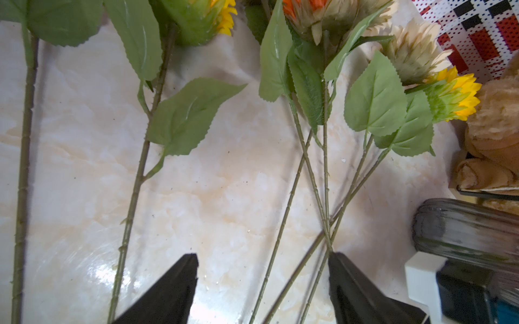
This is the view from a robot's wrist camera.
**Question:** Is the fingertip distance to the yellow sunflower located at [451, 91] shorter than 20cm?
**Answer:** no

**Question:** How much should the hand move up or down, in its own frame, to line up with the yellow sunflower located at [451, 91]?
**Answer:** 5.4cm up

